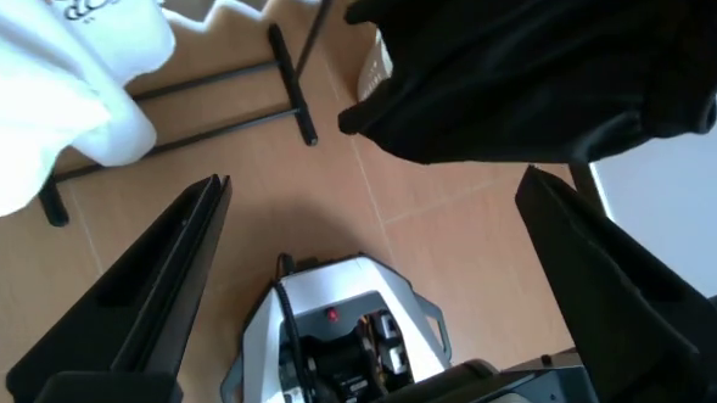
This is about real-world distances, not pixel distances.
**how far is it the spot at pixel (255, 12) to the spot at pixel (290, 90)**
approximately 27.7 centimetres

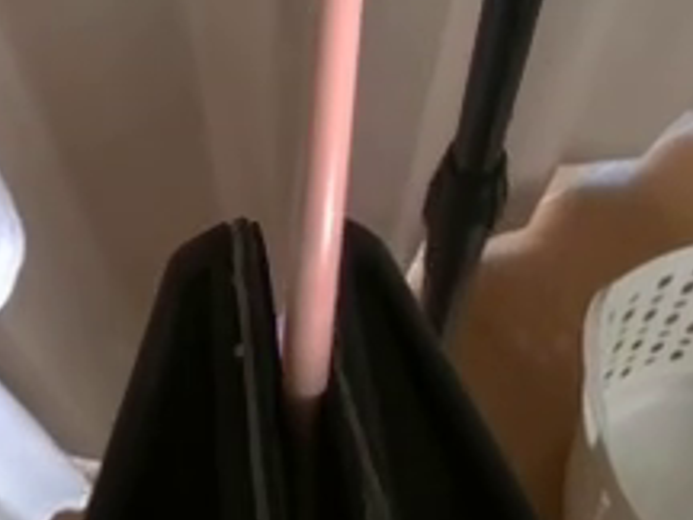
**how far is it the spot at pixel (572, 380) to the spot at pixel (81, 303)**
approximately 64.3 centimetres

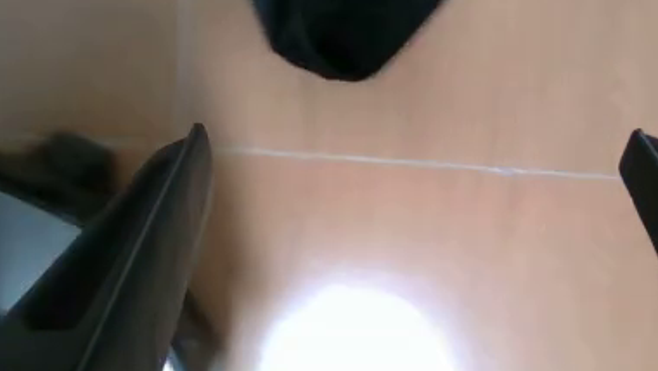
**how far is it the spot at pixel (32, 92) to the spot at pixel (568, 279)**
approximately 69.2 centimetres

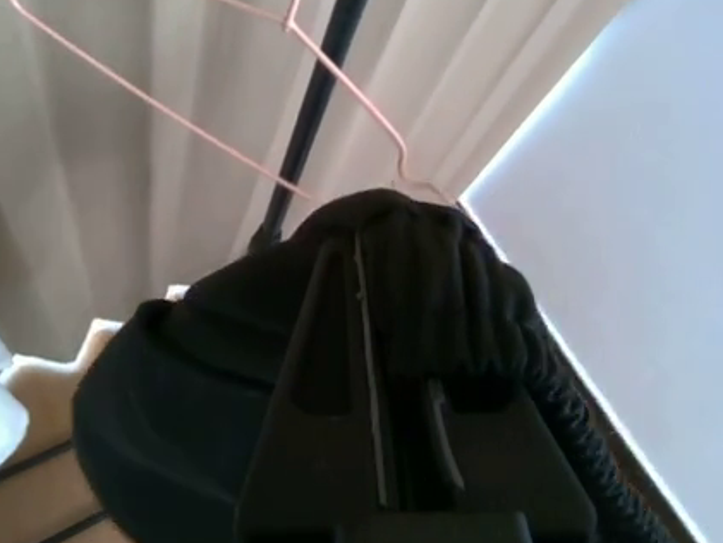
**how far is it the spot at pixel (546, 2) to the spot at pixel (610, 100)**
approximately 35.0 centimetres

